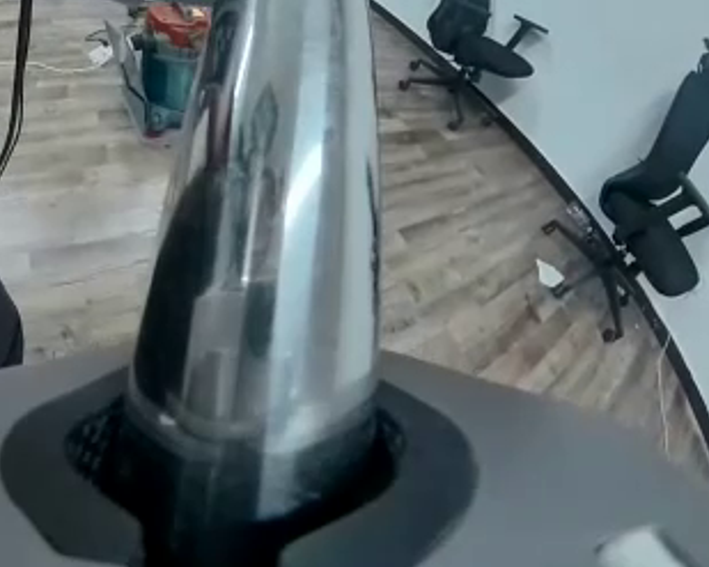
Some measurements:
Q1. which of the spot at pixel (x=5, y=19) and the spot at pixel (x=551, y=26) does the camera see from farther away
Answer in a sentence.
A1. The spot at pixel (x=551, y=26), it's more distant.

Q2. What's the depth to the spot at pixel (x=166, y=175)? Answer in a sentence.
A2. The depth is 101.6cm.

Q3. Given 400cm, is the spot at pixel (x=499, y=157) nearer the camera than that?
A3. Yep

